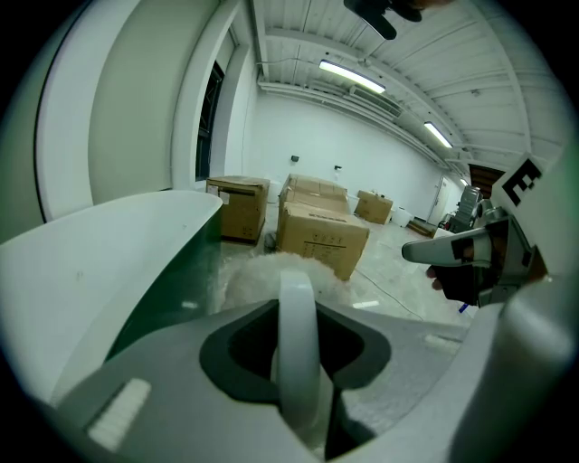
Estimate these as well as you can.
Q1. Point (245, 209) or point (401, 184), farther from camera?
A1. point (401, 184)

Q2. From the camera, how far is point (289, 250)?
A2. approximately 824 mm

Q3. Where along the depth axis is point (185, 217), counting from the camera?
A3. approximately 613 mm

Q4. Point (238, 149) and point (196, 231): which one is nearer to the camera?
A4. point (196, 231)

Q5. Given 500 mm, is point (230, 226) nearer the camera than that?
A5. no

